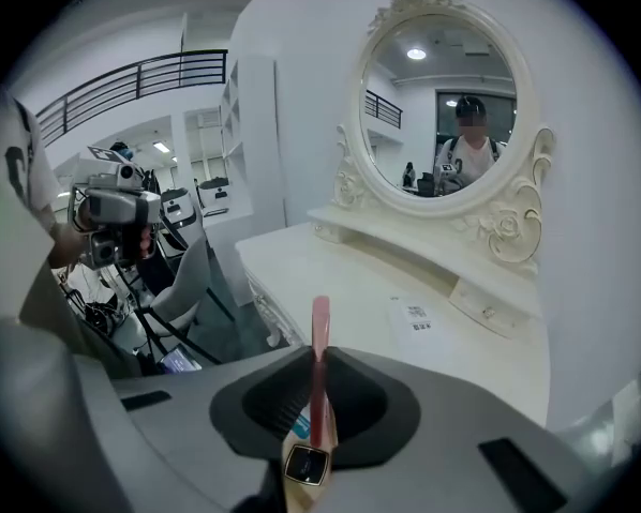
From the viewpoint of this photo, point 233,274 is 46.7in away.
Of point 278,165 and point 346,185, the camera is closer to point 346,185.
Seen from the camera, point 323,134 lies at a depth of 26.4in.
